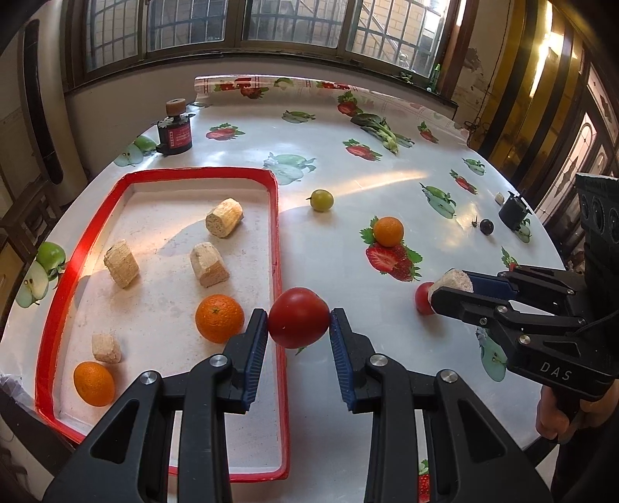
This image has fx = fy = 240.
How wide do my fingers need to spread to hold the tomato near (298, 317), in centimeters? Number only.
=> 3.3
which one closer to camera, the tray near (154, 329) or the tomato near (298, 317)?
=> tomato
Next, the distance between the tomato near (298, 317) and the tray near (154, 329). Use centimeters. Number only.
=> 13.0
